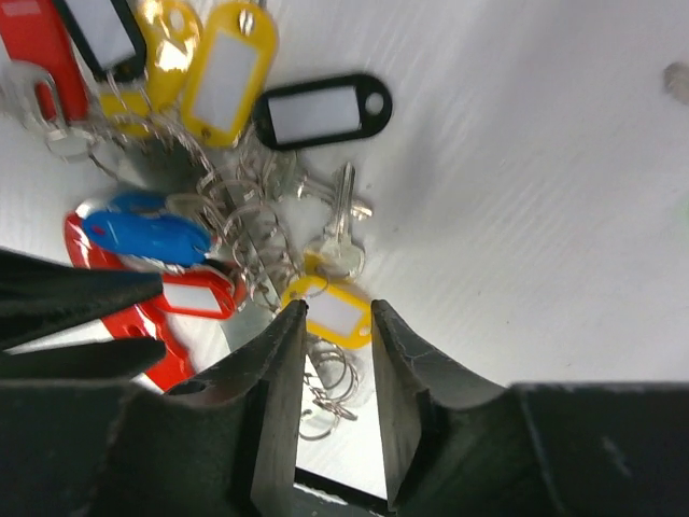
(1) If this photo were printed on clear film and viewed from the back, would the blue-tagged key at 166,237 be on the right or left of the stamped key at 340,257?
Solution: Right
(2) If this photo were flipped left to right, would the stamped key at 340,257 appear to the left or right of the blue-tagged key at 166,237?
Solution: Left
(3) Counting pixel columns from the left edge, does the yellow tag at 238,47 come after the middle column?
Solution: No
